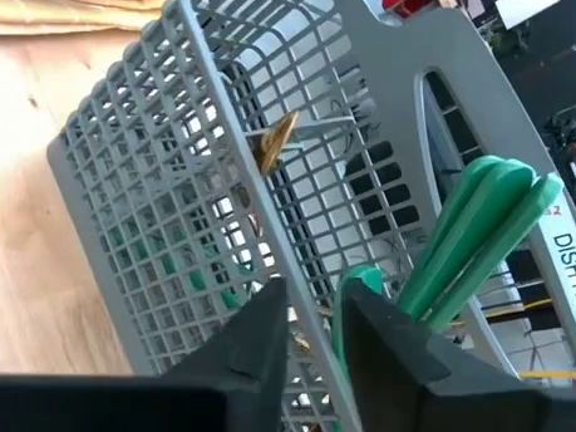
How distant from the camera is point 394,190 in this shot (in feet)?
0.701

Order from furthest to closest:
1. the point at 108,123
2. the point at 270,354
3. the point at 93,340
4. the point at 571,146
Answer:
the point at 571,146 > the point at 93,340 > the point at 108,123 > the point at 270,354

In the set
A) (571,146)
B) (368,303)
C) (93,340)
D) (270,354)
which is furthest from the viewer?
(571,146)

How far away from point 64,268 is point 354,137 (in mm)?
172

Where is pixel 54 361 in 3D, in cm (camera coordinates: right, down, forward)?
(-11.6, 7.2, 19.4)

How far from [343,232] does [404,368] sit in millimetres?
178

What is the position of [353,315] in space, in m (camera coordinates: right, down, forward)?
(0.014, 0.022, 0.088)

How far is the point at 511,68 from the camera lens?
2439 millimetres

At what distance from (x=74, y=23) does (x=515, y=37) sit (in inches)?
104.58

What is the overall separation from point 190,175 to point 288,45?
9.9 centimetres

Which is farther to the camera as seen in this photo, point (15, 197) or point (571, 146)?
point (571, 146)

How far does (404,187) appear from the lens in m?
0.211

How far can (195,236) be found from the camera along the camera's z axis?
170 millimetres

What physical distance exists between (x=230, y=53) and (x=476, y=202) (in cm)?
14.9

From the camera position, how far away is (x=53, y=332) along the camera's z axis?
198 millimetres

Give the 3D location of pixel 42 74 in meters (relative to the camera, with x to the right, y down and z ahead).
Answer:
(-0.150, -0.086, 0.240)

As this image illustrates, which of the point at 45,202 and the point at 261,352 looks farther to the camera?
the point at 45,202

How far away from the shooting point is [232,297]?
0.177 metres

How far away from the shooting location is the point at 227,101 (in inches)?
5.75

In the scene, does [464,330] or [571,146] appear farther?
[571,146]

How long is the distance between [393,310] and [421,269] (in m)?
0.072

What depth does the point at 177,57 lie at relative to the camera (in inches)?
6.02

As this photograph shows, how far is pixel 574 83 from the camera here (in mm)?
2301
